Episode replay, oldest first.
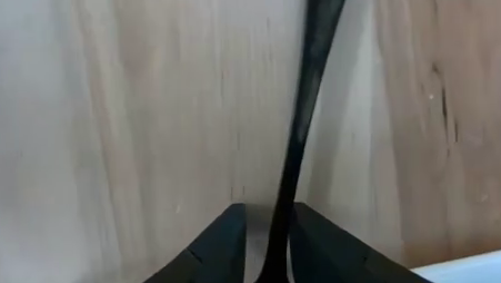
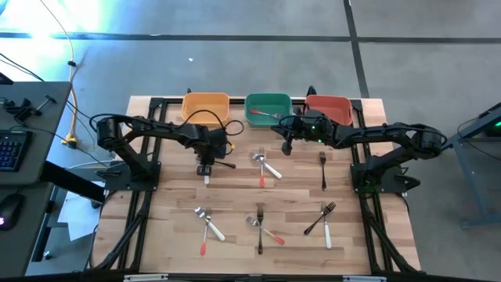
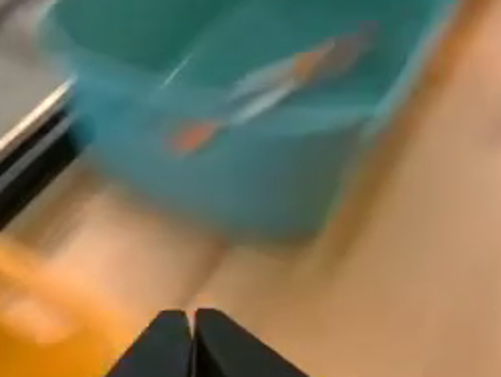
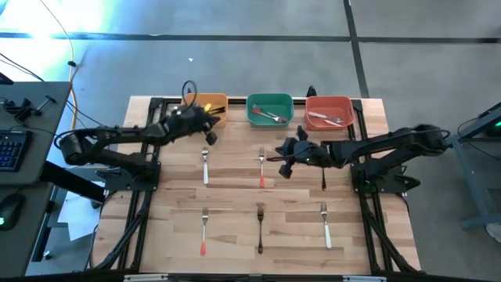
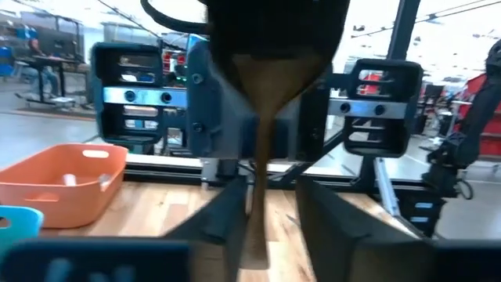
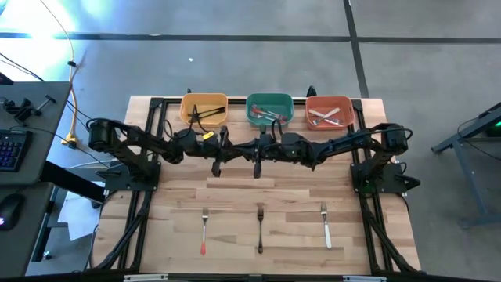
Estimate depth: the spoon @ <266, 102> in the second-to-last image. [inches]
4.0in
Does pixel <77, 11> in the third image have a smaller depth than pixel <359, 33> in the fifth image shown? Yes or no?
yes
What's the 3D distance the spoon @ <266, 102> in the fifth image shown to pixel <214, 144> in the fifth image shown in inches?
1.7in
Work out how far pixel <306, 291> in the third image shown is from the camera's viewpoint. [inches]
10.7in
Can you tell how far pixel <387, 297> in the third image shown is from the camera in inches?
10.7in
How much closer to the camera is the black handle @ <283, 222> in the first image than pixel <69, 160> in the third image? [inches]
8.4in
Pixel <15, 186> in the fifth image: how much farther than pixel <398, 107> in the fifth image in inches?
7.8in
